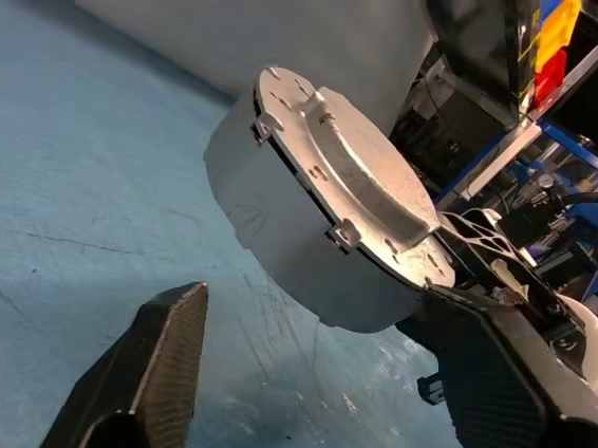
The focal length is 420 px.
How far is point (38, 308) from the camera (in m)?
0.16
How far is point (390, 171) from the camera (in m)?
0.12
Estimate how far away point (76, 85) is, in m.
0.35
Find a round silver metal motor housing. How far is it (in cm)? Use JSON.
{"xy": [316, 192], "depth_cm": 9.3}
